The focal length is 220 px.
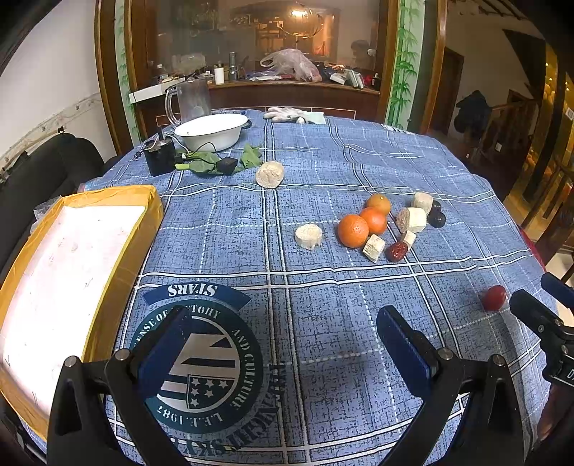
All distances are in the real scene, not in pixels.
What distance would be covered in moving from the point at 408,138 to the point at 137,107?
1233 millimetres

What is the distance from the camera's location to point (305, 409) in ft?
0.411

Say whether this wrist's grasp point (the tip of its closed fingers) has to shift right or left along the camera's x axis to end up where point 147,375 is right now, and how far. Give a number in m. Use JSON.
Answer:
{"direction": "left", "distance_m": 0.049}

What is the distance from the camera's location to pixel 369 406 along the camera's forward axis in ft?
0.403

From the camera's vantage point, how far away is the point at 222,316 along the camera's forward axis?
0.580ft

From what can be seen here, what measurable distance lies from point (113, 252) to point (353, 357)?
28.0 cm

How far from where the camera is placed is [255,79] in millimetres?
759

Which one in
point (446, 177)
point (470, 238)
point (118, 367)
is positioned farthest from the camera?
point (446, 177)

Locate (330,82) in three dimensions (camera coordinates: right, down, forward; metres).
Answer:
(0.198, -0.691, 0.760)

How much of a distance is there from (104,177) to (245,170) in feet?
1.066

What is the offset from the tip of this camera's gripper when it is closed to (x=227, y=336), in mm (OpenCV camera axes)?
(-47, 41, 34)

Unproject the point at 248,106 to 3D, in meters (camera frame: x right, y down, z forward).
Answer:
(-0.155, -0.578, 0.800)

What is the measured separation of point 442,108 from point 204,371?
4752 millimetres

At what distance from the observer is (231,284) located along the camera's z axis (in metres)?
0.199

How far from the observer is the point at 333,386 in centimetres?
13.7

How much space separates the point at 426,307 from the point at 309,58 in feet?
3.581

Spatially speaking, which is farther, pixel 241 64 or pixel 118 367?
pixel 241 64

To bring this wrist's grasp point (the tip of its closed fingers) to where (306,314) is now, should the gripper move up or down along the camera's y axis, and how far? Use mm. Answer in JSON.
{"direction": "down", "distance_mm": 26}

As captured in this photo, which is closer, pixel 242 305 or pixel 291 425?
pixel 291 425

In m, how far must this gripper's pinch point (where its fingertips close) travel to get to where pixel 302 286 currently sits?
0.072

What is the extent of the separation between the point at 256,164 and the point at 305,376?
30.8 cm

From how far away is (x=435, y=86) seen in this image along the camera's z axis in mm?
650

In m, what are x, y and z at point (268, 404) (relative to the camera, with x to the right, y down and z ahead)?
(-0.012, 0.116, 0.127)

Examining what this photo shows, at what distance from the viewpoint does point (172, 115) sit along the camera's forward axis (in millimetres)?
446

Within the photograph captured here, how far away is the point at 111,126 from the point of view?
876 mm

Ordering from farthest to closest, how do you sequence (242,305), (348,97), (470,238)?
(348,97) → (470,238) → (242,305)

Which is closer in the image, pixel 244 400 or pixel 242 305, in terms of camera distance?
pixel 244 400
